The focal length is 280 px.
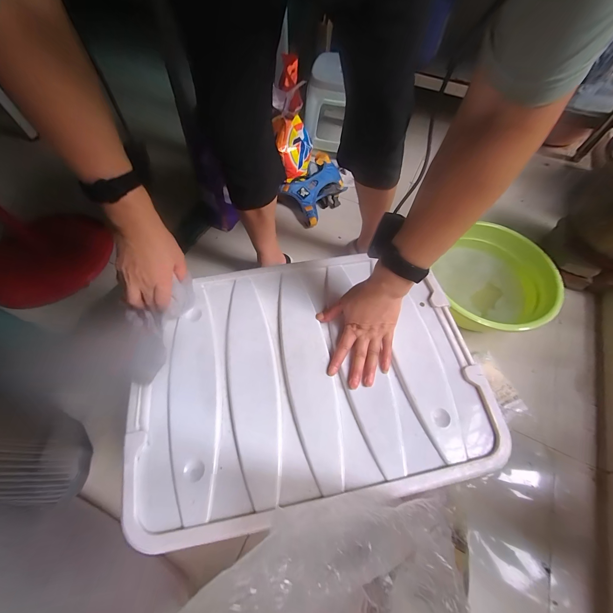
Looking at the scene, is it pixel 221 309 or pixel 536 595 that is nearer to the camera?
pixel 221 309

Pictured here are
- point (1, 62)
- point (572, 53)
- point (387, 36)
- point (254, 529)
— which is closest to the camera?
point (572, 53)

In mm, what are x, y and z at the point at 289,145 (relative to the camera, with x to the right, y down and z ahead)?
(-57, -552, 945)

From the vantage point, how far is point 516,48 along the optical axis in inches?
8.00

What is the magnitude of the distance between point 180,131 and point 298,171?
0.426 metres

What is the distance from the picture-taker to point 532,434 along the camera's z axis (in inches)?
25.94

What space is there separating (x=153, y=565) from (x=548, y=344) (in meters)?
1.107

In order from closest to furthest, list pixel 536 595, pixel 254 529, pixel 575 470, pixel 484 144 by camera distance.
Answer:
1. pixel 484 144
2. pixel 254 529
3. pixel 575 470
4. pixel 536 595

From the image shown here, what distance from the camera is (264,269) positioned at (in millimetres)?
532

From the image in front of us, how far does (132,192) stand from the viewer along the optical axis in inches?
14.18

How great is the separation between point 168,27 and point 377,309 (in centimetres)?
73.4

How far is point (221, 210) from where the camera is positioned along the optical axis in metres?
0.935

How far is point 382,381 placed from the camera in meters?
0.435

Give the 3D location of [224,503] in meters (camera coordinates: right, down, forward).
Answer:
(-0.106, 0.255, 0.355)

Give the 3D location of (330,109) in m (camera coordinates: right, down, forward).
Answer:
(0.116, -0.969, 1.353)

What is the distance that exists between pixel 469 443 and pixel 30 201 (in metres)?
1.615

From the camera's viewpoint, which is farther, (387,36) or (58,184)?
(58,184)

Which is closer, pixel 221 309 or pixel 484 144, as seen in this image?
pixel 484 144

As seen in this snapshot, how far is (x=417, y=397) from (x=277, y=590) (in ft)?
0.968

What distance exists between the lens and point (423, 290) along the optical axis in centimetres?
51.7

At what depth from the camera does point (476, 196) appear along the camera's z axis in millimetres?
282

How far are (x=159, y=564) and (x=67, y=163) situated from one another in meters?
1.523

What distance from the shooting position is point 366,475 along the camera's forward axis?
376 mm
